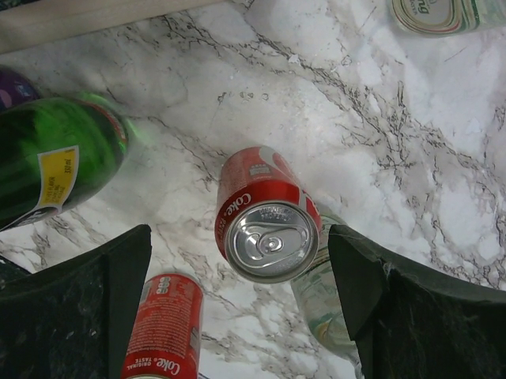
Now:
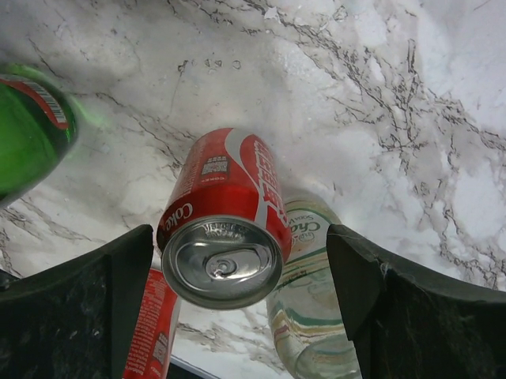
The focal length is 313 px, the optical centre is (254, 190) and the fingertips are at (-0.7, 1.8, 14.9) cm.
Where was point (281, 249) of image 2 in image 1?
[317, 230]
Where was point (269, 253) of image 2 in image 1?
[308, 233]
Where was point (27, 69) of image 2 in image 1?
[93, 96]
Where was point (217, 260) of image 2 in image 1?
[267, 239]
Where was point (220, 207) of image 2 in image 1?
[272, 195]
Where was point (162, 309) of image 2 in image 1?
[192, 307]
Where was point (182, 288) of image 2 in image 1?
[236, 264]
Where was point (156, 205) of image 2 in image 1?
[187, 215]
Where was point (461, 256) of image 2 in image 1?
[449, 263]
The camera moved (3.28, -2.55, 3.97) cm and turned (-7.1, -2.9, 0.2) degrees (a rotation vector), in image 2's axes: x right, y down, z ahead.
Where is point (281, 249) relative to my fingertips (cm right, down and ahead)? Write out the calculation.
Same point in image 1: (317, 230)
Lens distortion: small
Without the rotation = (317, 230) rotated by (7.1, 2.9, -0.2) degrees = (333, 191)
Disparity in y = 191 − 249 = -58 px
Pixels from centre = 191 − 190 = 1 px
Depth = (focal length × move down − pixels from centre × move ahead) ÷ disparity = (313 × (-2.55) − 1 × 3.97) ÷ (-58) = (-798.15 − 3.97) ÷ (-58) = -802.12 ÷ (-58) = 13.8 cm
Right of the camera = (x − centre x) × depth ÷ focal length = (281 − 254) × 13.8 ÷ 313 = 1.2 cm
Down from the camera = (y − centre y) × depth ÷ focal length = (249 − 190) × 13.8 ÷ 313 = 2.6 cm
From the fingertips = (right, down, depth) − fingertips = (1.2, 2.6, 13.8) − (-0.7, 1.8, 14.9) = (1.9, 0.8, -1.1) cm
Would closing now pinch that exact spot? yes
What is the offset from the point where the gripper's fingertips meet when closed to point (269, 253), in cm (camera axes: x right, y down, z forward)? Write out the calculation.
Same point in image 1: (308, 233)
Lens distortion: small
Without the rotation = (308, 233) rotated by (7.1, 2.9, -0.2) degrees = (324, 194)
Disparity in y = 194 − 253 = -59 px
Pixels from centre = 194 − 190 = 4 px
Depth = (focal length × move down − pixels from centre × move ahead) ÷ disparity = (313 × (-2.55) − 4 × 3.97) ÷ (-59) = (-798.15 − 15.88) ÷ (-59) = -814.03 ÷ (-59) = 13.8 cm
Right of the camera = (x − centre x) × depth ÷ focal length = (269 − 254) × 13.8 ÷ 313 = 0.7 cm
Down from the camera = (y − centre y) × depth ÷ focal length = (253 − 190) × 13.8 ÷ 313 = 2.8 cm
From the fingertips = (right, down, depth) − fingertips = (0.7, 2.8, 13.8) − (-0.7, 1.8, 14.9) = (1.4, 1.0, -1.1) cm
Would closing now pinch that exact spot? yes
